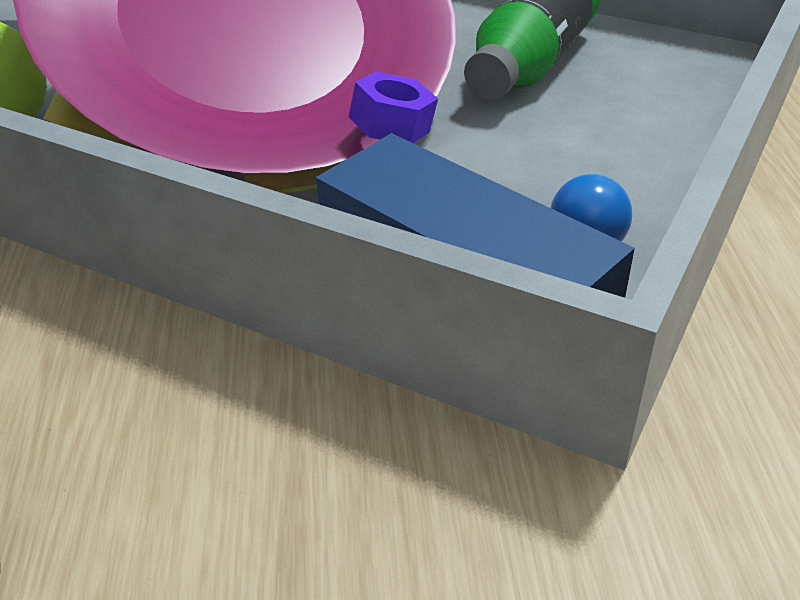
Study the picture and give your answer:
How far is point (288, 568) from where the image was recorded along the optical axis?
0.330m

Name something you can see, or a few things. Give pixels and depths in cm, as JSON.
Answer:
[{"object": "nut", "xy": [390, 112], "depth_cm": 46.4}, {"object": "ball", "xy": [596, 204], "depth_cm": 42.8}]

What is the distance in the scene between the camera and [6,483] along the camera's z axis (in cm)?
36.1

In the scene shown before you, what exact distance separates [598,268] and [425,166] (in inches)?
4.14

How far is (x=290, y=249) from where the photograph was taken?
376mm

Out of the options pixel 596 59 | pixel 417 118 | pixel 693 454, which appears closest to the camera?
pixel 693 454

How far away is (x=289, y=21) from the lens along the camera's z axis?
1.775 ft

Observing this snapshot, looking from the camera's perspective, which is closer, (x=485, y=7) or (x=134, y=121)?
(x=134, y=121)

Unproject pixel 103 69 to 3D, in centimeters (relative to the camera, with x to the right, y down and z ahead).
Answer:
(-15.8, -12.3, 48.8)

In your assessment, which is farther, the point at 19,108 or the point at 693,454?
the point at 19,108

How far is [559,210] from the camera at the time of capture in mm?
438

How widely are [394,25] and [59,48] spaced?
0.191 m

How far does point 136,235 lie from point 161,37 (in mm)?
151

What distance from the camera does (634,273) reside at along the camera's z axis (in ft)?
1.458

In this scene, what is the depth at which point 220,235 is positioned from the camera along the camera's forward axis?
39.2 centimetres

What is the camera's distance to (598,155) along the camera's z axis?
523 mm

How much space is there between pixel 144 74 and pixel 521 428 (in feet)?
0.943

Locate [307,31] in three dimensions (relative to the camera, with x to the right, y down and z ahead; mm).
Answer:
(-55, -159, 540)
